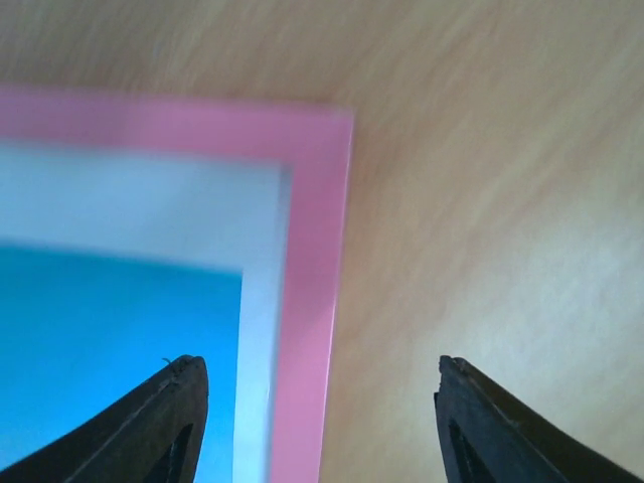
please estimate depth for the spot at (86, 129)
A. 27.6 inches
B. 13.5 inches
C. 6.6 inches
C.
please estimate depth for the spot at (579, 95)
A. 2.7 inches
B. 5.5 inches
B.
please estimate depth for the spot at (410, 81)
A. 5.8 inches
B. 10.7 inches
A.
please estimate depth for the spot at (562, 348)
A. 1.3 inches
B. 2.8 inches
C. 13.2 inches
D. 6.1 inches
D.
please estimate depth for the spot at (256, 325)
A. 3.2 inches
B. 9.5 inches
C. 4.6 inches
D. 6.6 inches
D.
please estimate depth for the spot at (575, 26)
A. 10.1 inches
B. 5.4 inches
B.
